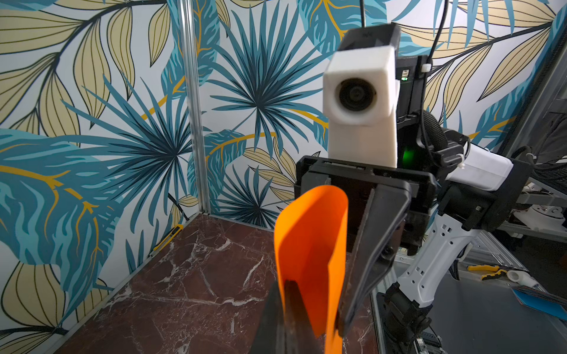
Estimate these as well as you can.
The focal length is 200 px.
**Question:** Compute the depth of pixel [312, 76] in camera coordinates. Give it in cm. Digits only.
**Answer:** 63.1

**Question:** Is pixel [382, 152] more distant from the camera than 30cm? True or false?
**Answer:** False

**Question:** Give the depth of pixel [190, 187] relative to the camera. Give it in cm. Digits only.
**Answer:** 85.1

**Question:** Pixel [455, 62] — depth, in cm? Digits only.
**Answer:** 53.8

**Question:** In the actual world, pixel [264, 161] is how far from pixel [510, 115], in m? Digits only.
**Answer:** 0.763

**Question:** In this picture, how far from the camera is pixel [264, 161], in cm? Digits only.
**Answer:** 79.3

